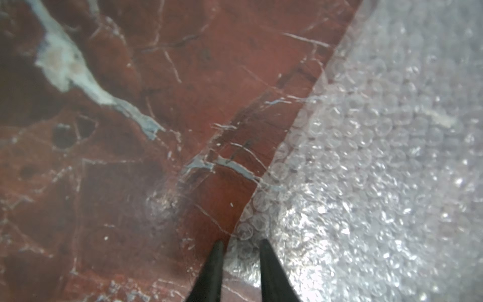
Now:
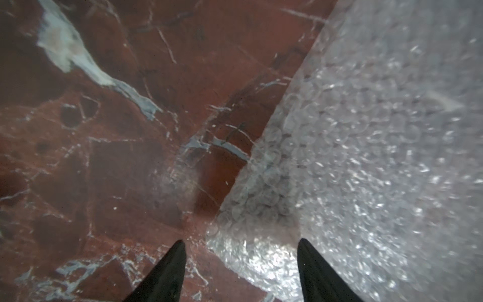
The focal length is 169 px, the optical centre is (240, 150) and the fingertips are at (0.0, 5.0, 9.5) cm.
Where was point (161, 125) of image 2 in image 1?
[163, 145]
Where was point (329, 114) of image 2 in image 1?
[336, 129]
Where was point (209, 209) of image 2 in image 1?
[212, 234]
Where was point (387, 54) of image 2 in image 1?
[386, 72]
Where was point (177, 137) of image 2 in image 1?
[180, 156]
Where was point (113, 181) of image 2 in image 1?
[106, 207]
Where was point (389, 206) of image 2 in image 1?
[399, 221]
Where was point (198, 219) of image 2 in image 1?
[200, 247]
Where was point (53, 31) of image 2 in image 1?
[54, 51]
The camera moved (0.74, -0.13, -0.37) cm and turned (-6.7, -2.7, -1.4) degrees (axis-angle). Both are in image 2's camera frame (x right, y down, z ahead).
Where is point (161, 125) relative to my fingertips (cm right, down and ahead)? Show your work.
Match in image 1: (163, 145)
Lens distortion: small
With the camera's turn undone = (163, 145) rotated by (6.7, 2.7, 1.4) degrees = (172, 124)
Disparity in x = 172 - 161 = 11 px
Pixels from centre = 172 - 240 = -68 px
Depth = (focal length · move right - pixels from centre · move ahead) / disparity = (169 · 0.74 - (-68) · (-0.37)) / 11 = (125.06 - 25.16) / 11 = 99.9 / 11 = 9.1 cm
Right of the camera = (x - centre x) · depth / focal length = (161 - 240) · 9.1 / 169 = -4.3 cm
Down from the camera = (y - centre y) · depth / focal length = (125 - 150) · 9.1 / 169 = -1.3 cm
Offset = (right, down, depth) - fingertips = (-4.3, -1.3, 9.1) - (0.0, 5.0, 9.5) = (-4.3, -6.3, -0.4) cm
Between the fingers? no
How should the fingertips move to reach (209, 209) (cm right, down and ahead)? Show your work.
Match in image 1: (212, 234)
Lens distortion: small
With the camera's turn undone = (212, 234) rotated by (6.7, 2.7, 1.4) degrees = (220, 210)
Disparity in x = 220 - 209 = 11 px
Pixels from centre = 220 - 240 = -20 px
Depth = (focal length · move right - pixels from centre · move ahead) / disparity = (169 · 0.74 - (-20) · (-0.37)) / 11 = (125.06 - 7.4) / 11 = 117.66 / 11 = 10.7 cm
Right of the camera ≈ -2.0 cm
Down from the camera ≈ 3.5 cm
Offset = (right, down, depth) - fingertips = (-2.0, 3.5, 10.7) - (0.0, 5.0, 9.5) = (-2.0, -1.5, 1.2) cm
Between the fingers? no
